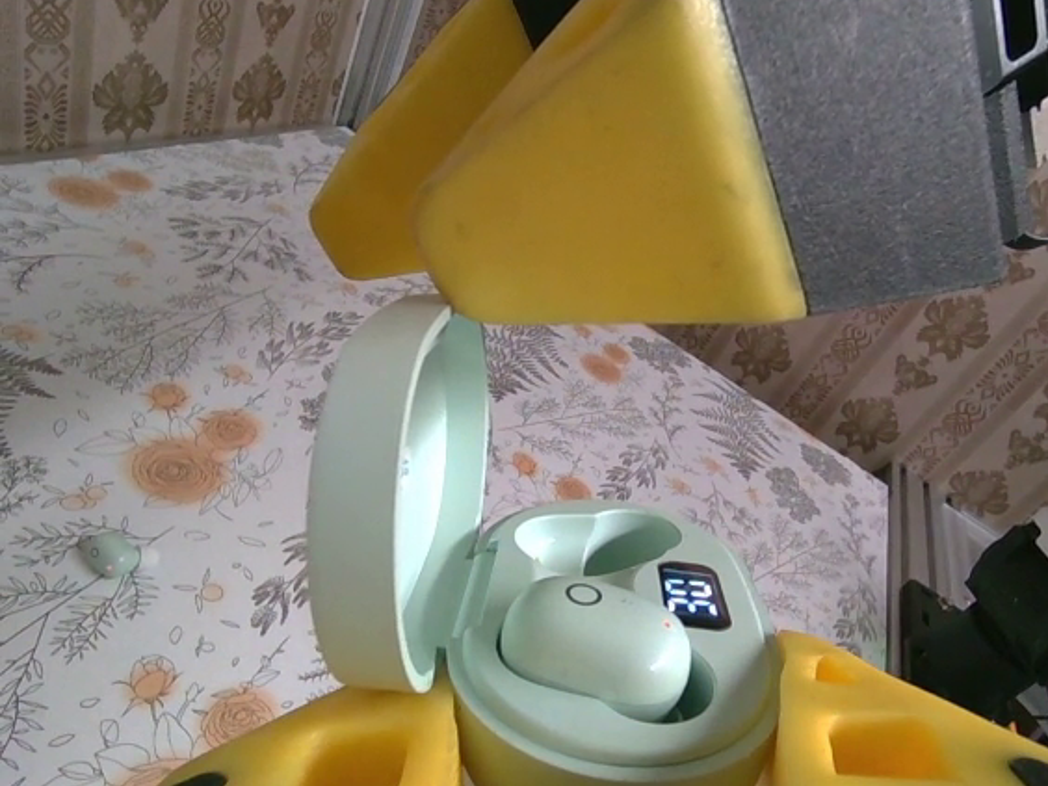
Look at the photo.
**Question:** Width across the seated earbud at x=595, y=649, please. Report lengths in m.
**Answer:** 0.012m

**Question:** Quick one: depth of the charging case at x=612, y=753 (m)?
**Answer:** 0.068m

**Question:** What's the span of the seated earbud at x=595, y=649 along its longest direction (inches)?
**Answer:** 0.8in

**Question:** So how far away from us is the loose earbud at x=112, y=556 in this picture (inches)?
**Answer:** 12.3in

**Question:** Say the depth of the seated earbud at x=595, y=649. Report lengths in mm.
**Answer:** 74mm

